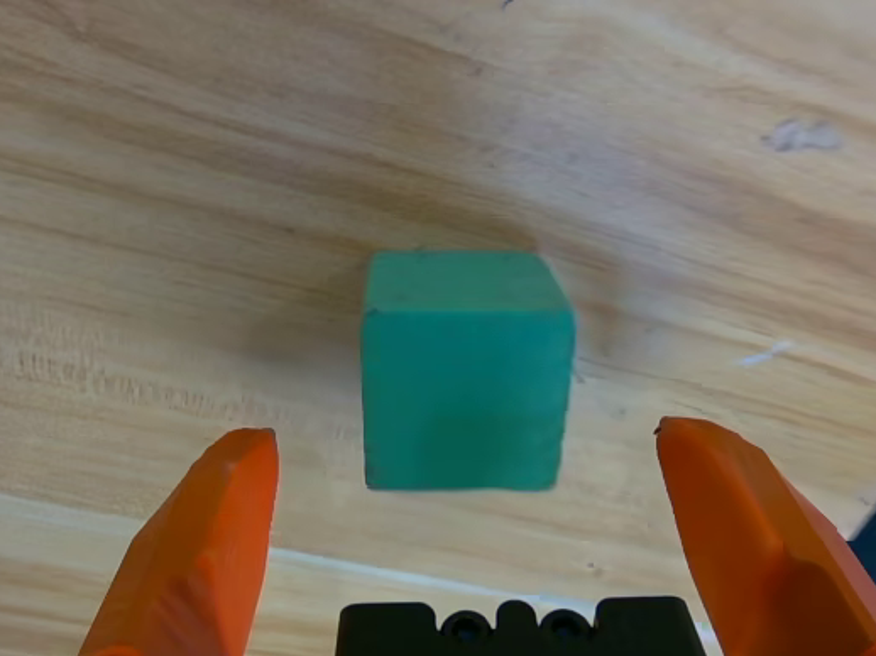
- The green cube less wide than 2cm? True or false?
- false
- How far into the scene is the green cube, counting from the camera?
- 12.9cm
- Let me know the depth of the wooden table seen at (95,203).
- 14.9cm
